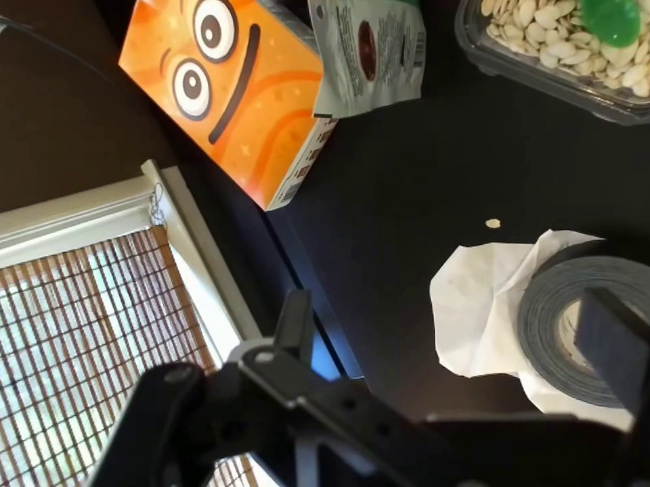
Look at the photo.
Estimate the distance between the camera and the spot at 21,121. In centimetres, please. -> 100.5 cm
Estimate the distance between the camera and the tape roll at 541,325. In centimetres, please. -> 46.3 cm
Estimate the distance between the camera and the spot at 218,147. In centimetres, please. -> 61.5 cm
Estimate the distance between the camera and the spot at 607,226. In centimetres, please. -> 44.2 cm
